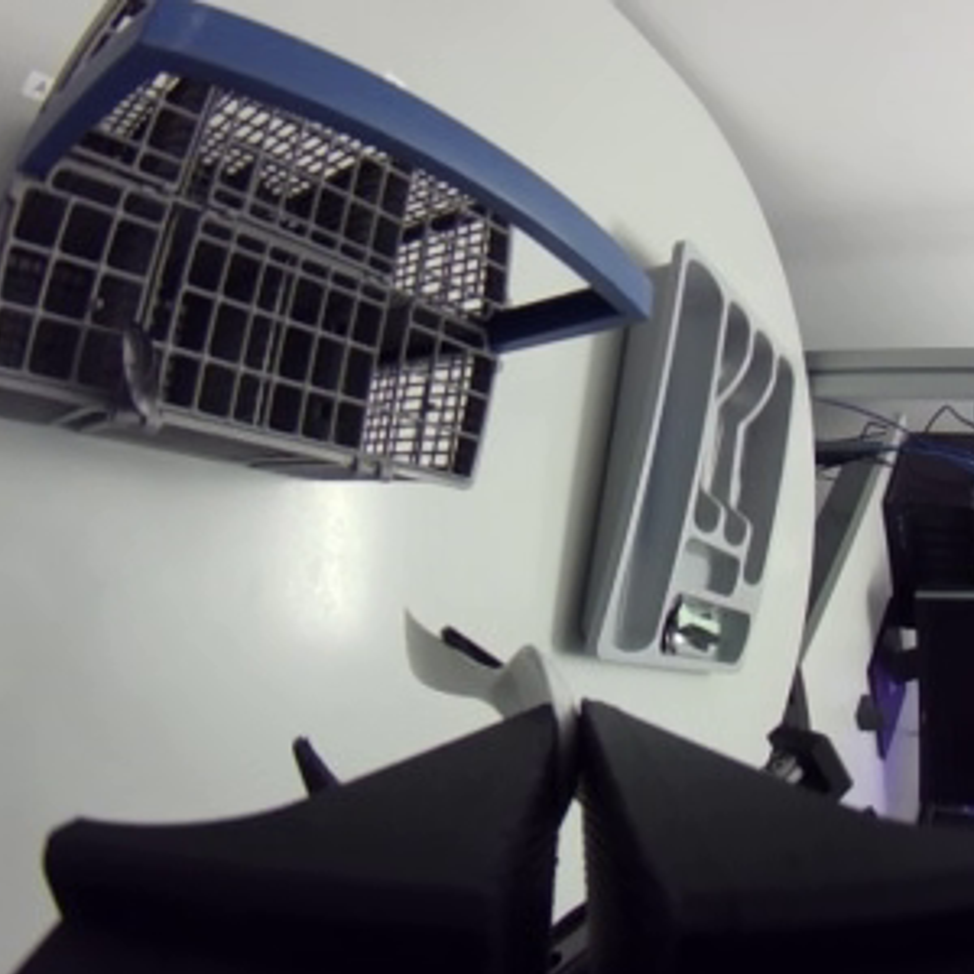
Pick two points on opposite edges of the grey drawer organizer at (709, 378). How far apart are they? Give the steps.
Real span ≈ 35.4 cm
Edge pixels: (660, 664), (724, 289)
Apparent span = √((724 - 660)² + (664 - 289)²) = 380 px
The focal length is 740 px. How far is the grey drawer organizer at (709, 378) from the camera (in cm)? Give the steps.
Depth = focal length × real span / apparent span = 740 × 35.4 / 380 = 68.9 cm
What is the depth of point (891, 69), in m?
0.639
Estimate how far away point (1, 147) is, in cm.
22.7
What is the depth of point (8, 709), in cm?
25.4
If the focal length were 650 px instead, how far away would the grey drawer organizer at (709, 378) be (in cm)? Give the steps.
Depth = focal length × real span / apparent span = 650 × 35.4 / 380 = 60.6 cm
